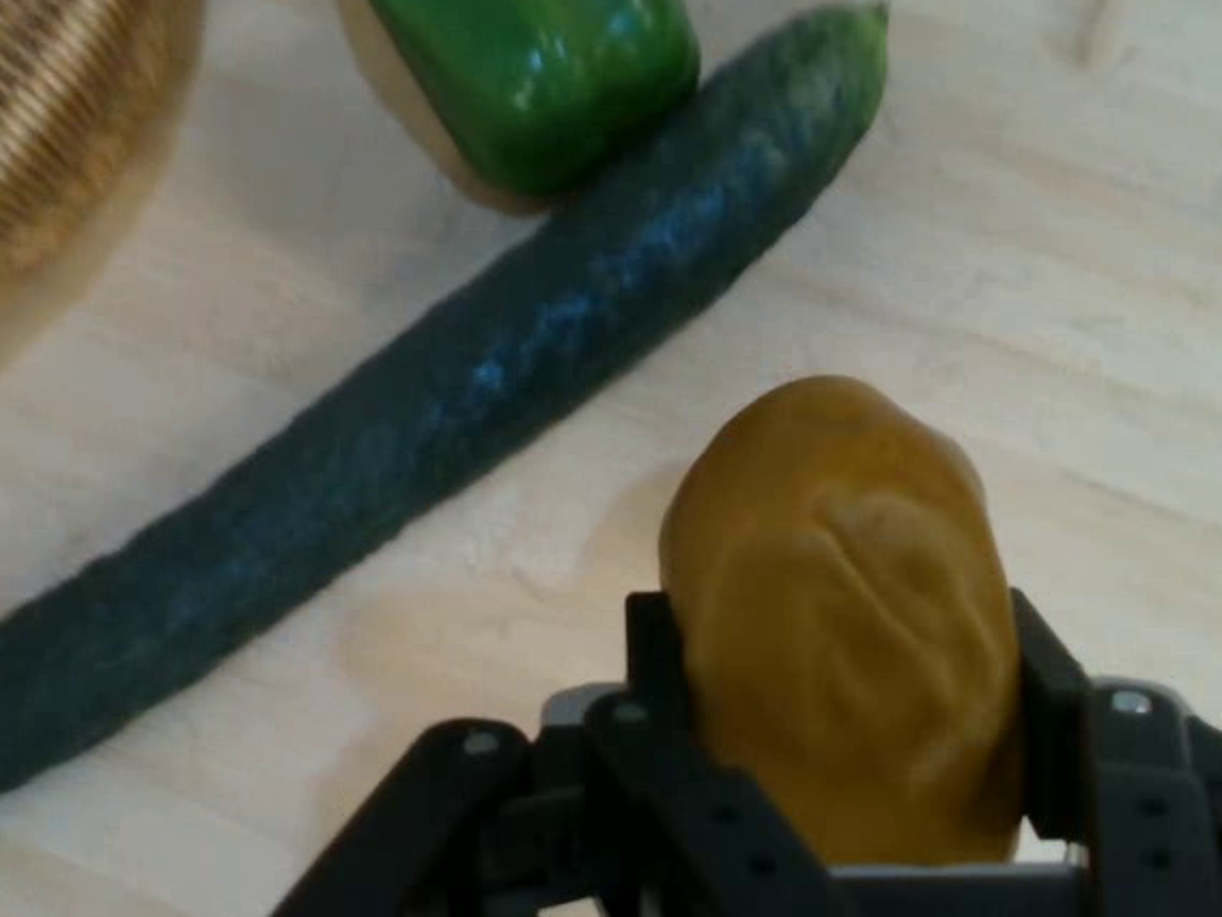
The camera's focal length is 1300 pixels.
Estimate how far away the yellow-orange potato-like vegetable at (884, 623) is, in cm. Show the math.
Actual span ~ 3.9 cm
Edge pixels: (690, 676), (1008, 590)
Span in the image = sqrt((1008 - 690)**2 + (676 - 590)**2) = 329 px
Distance from the camera = focal length * actual span / span in the image = 1300 * 3.9 / 329 = 15.4 cm
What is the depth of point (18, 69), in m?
0.321
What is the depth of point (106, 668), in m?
0.278
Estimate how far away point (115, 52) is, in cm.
32.1
